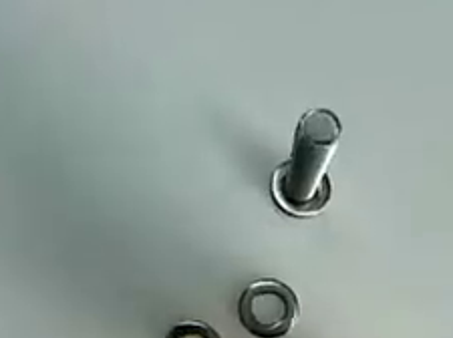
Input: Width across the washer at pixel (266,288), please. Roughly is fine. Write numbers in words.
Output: twenty millimetres
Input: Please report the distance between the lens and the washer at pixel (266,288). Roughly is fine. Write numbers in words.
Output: one hundred thirty-six millimetres
